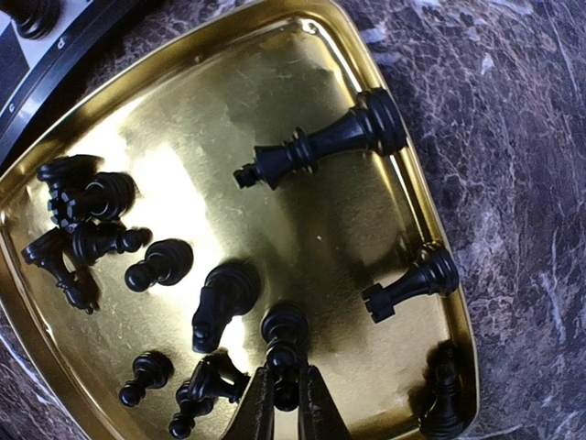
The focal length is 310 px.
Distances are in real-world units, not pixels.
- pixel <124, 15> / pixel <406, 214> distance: 4 in
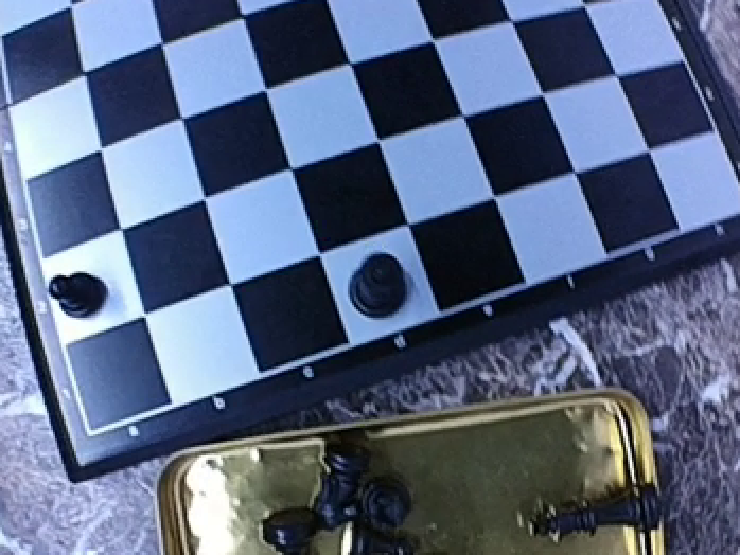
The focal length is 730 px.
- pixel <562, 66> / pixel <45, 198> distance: 8 in
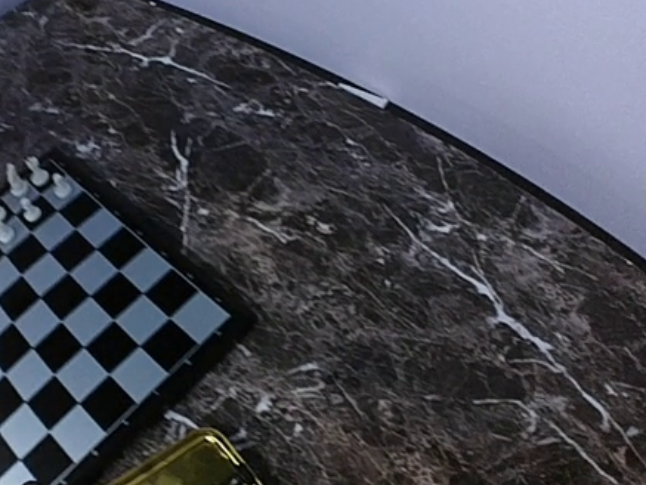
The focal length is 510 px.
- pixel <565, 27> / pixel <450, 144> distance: 7 in
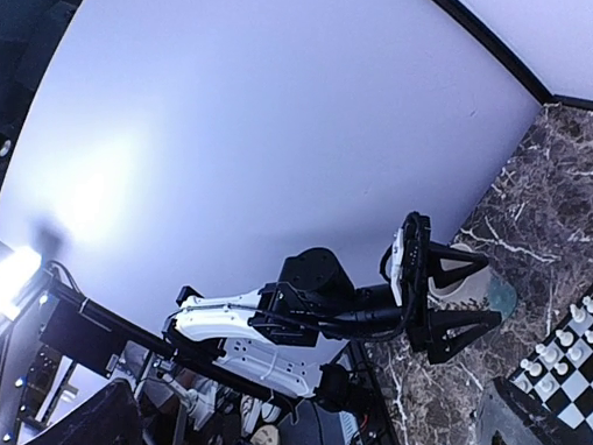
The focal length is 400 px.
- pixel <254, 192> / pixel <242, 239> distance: 4 in
